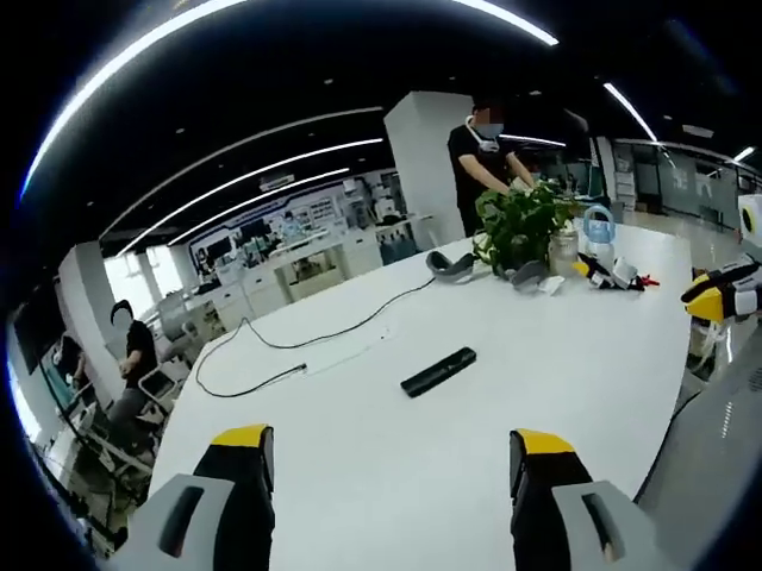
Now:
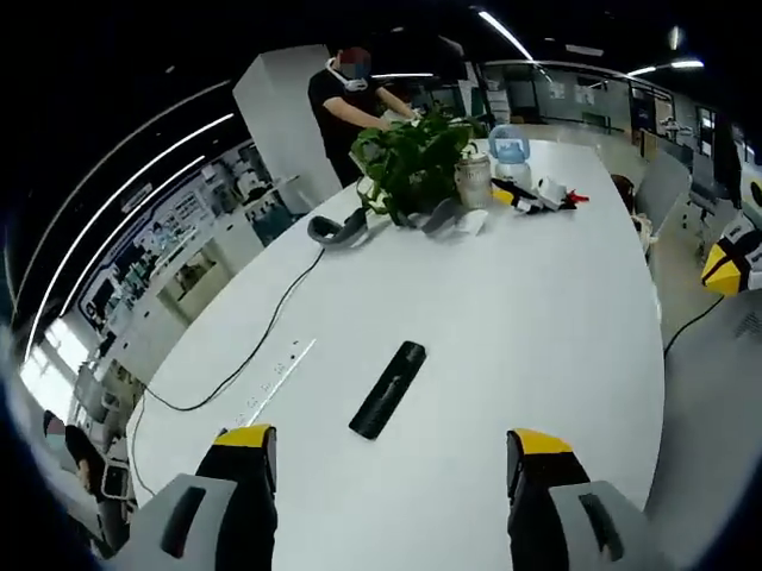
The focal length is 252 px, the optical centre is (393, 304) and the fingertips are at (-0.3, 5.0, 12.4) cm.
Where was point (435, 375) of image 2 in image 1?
[477, 373]
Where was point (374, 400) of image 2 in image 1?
[426, 374]
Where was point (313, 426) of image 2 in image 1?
[373, 381]
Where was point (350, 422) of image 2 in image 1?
[402, 382]
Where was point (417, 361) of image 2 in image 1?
[468, 361]
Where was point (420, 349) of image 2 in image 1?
[473, 354]
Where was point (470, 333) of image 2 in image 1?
[515, 355]
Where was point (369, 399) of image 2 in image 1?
[423, 373]
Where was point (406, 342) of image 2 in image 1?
[465, 347]
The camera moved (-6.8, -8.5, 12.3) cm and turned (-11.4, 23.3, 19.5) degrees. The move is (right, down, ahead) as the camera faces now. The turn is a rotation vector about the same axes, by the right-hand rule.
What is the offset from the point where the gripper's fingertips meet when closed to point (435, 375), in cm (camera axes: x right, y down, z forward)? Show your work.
Match in image 1: (477, 373)
Lens distortion: small
With the camera's turn undone = (477, 373) rotated by (11.4, -23.3, -19.5) degrees = (381, 307)
Disparity in y = 307 - 375 = -68 px
Pixels from centre = 307 - 304 = 3 px
Depth = (focal length · move down - pixels from centre · move ahead) / disparity = (252 · (-8.5) - 3 · 12.3) / (-68) = (-2142 - 36.9) / (-68) = -2178.9 / (-68) = 32.0 cm
Right of the camera ≈ 5.5 cm
Down from the camera ≈ 9.3 cm
Offset = (right, down, depth) - fingertips = (5.5, 9.3, 32.0) - (-0.3, 5.0, 12.4) = (5.8, 4.3, 19.6) cm
Would the fingertips close on that exact spot? no
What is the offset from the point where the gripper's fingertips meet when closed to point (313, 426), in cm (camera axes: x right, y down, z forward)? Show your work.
Match in image 1: (373, 381)
Lens distortion: too large to triangulate
Depth ≈ 32.0 cm
Right of the camera ≈ -11.5 cm
Down from the camera ≈ 17.6 cm
Offset = (right, down, depth) - fingertips = (-11.5, 17.6, 32.0) - (-0.3, 5.0, 12.4) = (-11.2, 12.6, 19.6) cm
Would the fingertips close on that exact spot? no
